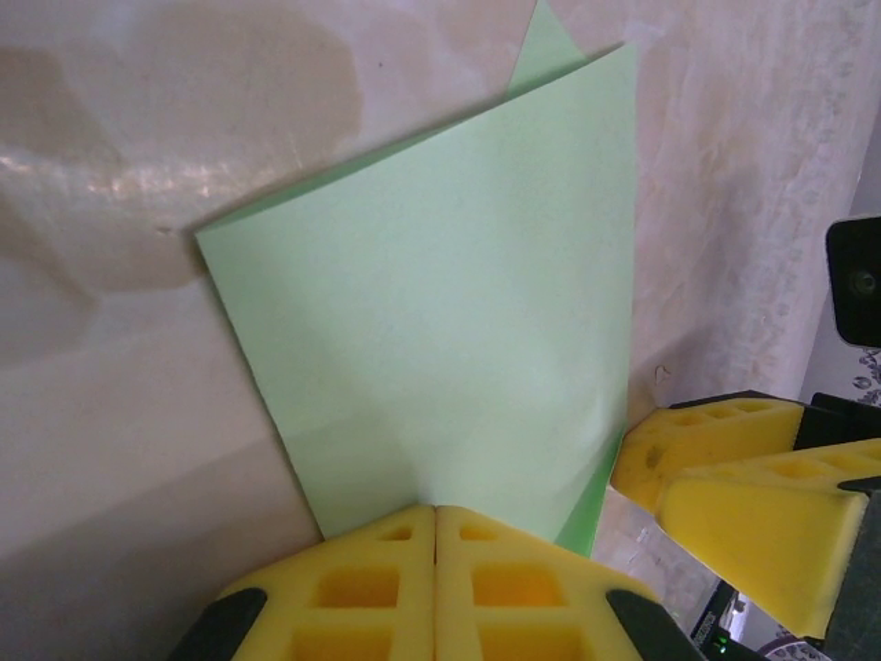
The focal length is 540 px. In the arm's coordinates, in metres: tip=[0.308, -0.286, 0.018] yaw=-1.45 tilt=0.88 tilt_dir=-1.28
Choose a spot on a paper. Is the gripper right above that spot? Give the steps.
Paper: at (442, 344)
Where the gripper would land: (422, 525)
Error right in the image: about 0.004 m
Error up in the image: about 0.033 m
Image right, in the arm's axes = (cos(yaw), sin(yaw)) = (cos(-1.45), sin(-1.45)) = (0.121, -0.993)
Image up, in the arm's axes = (-sin(yaw), cos(yaw)) = (0.993, 0.121)
Move = error right * image right + error up * image up = 0.004 * (0.121, -0.993) + 0.033 * (0.993, 0.121) = (0.033, 0.000) m
Target = tip + move = (0.308, -0.286) + (0.033, 0.000) = (0.341, -0.286) m
Length of the move = sqrt(0.033^2 + 0.000^2) = 0.033 m
Lined up (within 0.02 m)? 0.033 >= 0.02, so no
